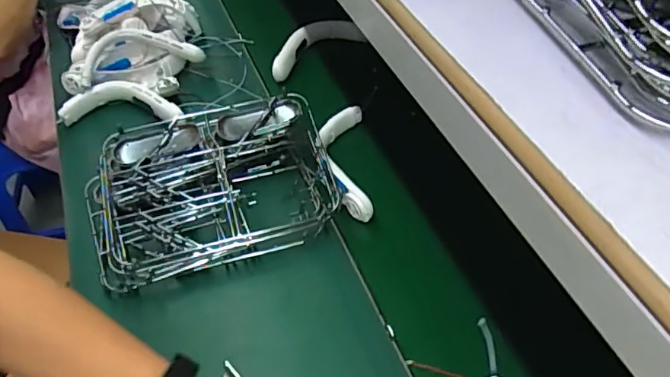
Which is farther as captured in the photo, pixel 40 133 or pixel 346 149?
pixel 40 133

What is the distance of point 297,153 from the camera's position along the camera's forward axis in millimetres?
876

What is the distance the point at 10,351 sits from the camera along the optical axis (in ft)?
1.181

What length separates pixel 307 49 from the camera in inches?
42.72

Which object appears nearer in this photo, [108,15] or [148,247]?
[148,247]

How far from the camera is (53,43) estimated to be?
113.4 cm

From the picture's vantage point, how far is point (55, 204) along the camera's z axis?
177.6cm

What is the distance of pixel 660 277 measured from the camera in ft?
0.772

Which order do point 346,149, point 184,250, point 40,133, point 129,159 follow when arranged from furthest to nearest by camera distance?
point 40,133
point 346,149
point 129,159
point 184,250

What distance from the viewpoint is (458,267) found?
0.762 metres

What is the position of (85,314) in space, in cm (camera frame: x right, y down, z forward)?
(-18.0, 9.1, 37.7)

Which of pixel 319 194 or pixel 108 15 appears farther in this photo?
pixel 108 15

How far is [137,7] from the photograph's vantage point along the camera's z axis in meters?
1.000

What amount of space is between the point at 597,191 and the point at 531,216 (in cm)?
54.9

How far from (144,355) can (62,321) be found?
2.44 inches

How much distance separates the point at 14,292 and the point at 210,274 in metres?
0.415

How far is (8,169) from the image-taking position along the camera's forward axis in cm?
133.9

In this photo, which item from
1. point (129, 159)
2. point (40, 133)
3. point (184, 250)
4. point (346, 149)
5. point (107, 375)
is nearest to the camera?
point (107, 375)

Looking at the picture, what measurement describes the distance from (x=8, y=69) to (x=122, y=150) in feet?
2.000

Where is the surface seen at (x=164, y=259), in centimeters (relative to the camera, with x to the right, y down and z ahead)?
(-23.2, 9.7, 71.3)

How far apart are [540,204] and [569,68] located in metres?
0.488

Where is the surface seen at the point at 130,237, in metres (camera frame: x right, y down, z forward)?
(-0.292, 0.070, 0.746)

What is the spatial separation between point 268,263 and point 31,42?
869mm
